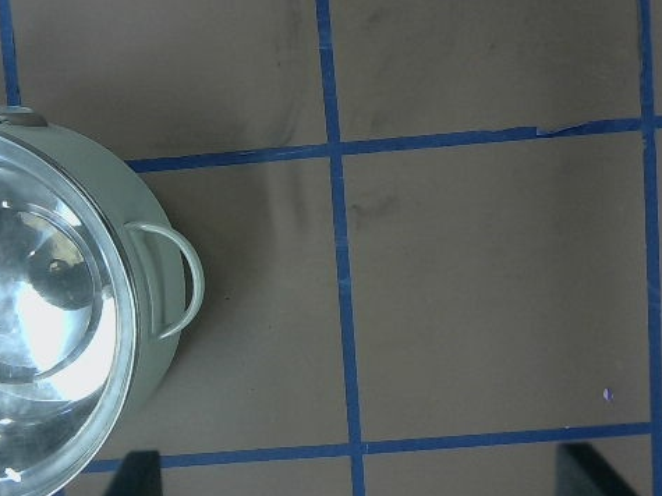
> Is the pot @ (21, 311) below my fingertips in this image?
No.
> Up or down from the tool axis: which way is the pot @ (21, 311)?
Down.
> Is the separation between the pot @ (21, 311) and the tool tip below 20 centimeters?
No.
